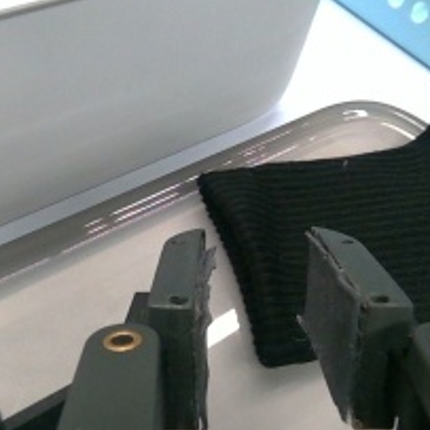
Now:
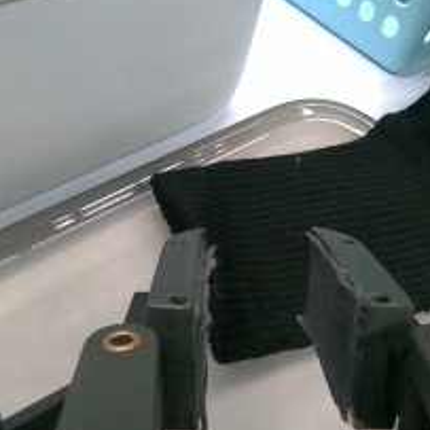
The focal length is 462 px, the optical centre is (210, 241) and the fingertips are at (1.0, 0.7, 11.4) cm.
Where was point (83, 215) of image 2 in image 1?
[118, 218]
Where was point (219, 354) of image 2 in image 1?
[265, 358]
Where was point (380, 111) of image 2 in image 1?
out of view
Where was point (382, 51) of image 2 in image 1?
out of view
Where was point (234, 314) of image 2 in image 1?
[281, 318]
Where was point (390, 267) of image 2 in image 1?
out of view
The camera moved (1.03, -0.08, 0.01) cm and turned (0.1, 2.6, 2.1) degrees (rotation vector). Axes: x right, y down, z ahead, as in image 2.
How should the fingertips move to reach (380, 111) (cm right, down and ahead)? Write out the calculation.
Match in image 1: out of view, so can't triangulate
Estimated depth ≈ 21.9 cm
Right of the camera = (x - centre x) * depth / focal length = (380 - 210) * 21.9 / 462 = 8.1 cm
Down from the camera = (y - centre y) * depth / focal length = (111 - 241) * 21.9 / 462 = -6.2 cm
From the fingertips = (right, down, depth) - fingertips = (8.1, -6.2, 21.9) - (1.0, 0.7, 11.4) = (7.1, -6.9, 10.5) cm
Would closing now pinch that exact spot? no
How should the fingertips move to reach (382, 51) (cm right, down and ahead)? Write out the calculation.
Match in image 1: out of view, so can't triangulate
Estimated depth ≈ 23.2 cm
Right of the camera = (x - centre x) * depth / focal length = (382 - 210) * 23.2 / 462 = 8.6 cm
Down from the camera = (y - centre y) * depth / focal length = (51 - 241) * 23.2 / 462 = -9.5 cm
From the fingertips = (right, down, depth) - fingertips = (8.6, -9.5, 23.2) - (1.0, 0.7, 11.4) = (7.6, -10.2, 11.8) cm
Would closing now pinch that exact spot? no
